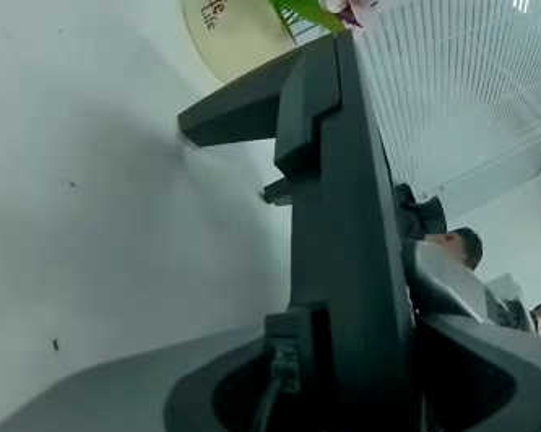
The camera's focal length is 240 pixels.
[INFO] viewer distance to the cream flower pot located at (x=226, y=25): 181 mm
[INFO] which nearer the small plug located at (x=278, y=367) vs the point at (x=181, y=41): The small plug located at (x=278, y=367)
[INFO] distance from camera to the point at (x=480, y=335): 66 mm
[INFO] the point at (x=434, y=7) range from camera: 307 mm
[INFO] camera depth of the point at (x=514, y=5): 250 mm
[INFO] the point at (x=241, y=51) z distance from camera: 196 mm
